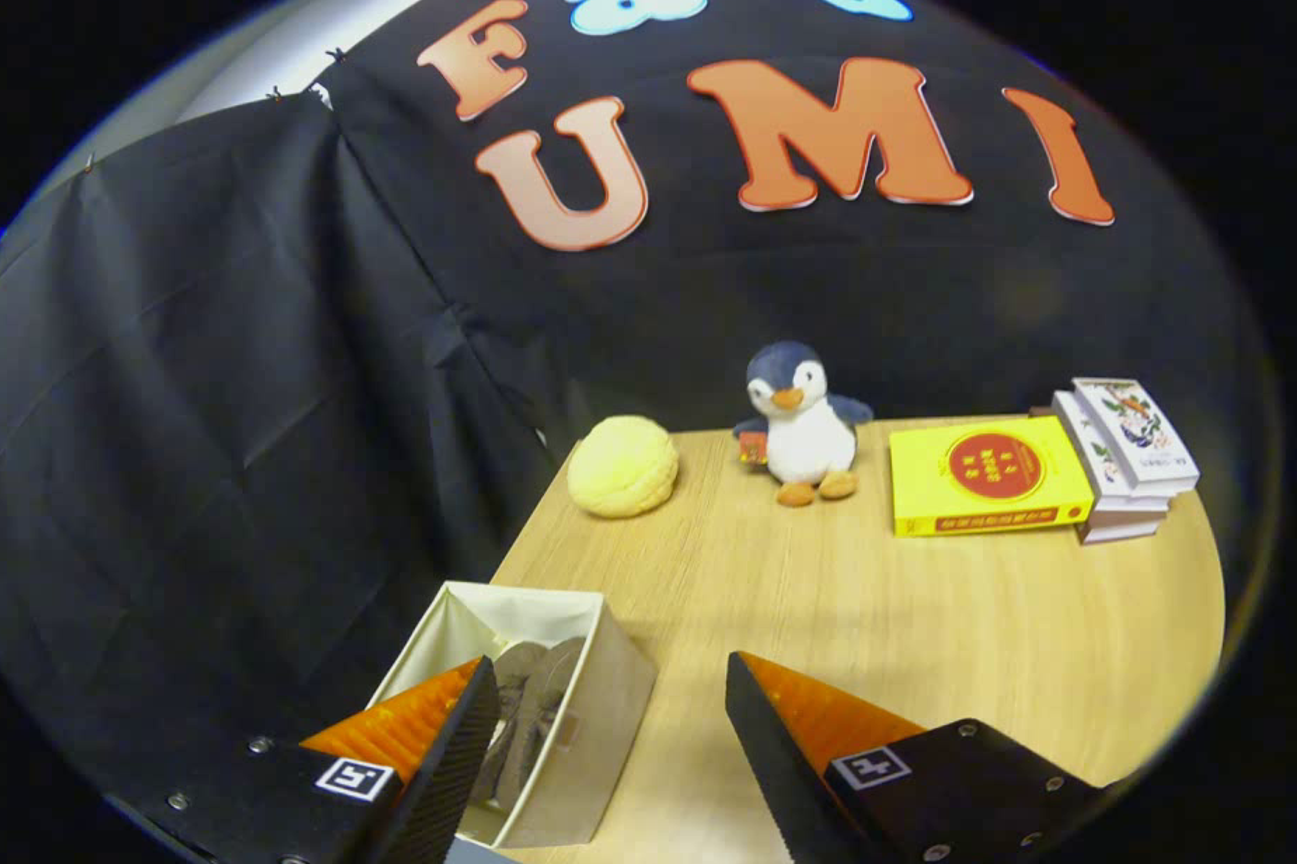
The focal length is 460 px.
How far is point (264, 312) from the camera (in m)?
0.625
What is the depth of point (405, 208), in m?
0.779
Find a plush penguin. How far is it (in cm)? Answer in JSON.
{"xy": [802, 425], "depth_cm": 54.0}
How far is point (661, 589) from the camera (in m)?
0.553
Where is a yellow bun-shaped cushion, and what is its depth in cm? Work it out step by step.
Location: (623, 466)
Opposite edges: (565, 467), (677, 467)
Size in pixels = 677 - 565 = 112 px
True size ≈ 16.2 cm
Distance = focal length × true size / size in pixels = 460 × 16.2 / 112 = 66.5 cm
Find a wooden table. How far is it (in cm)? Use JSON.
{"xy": [926, 629], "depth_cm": 36.5}
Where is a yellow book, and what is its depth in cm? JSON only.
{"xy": [992, 477], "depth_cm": 40.8}
